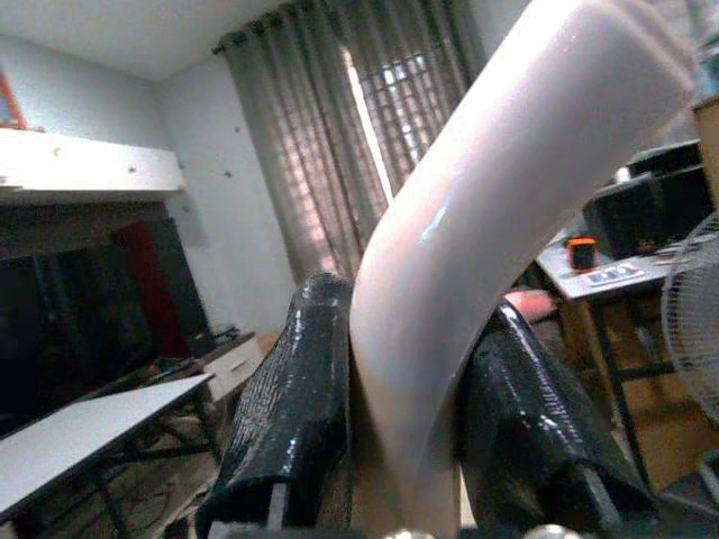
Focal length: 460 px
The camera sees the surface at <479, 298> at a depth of 6.3 cm.
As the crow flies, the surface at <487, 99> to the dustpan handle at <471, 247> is 2.1 cm.
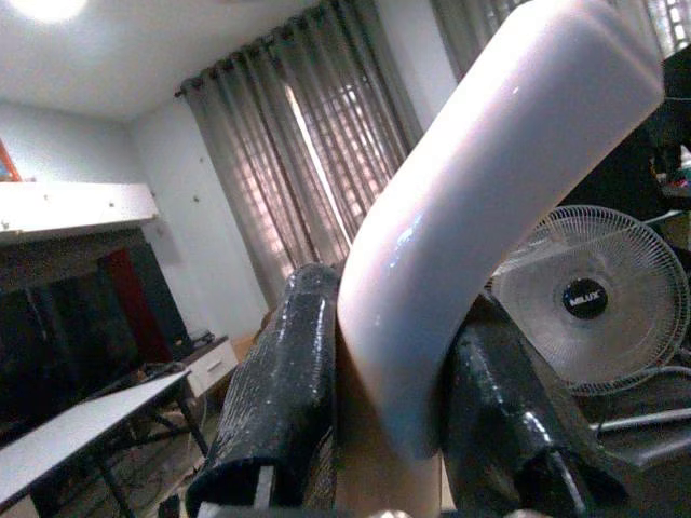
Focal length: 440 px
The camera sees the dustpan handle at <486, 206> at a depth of 6.2 cm.
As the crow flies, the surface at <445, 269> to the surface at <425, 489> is 4.1 cm.
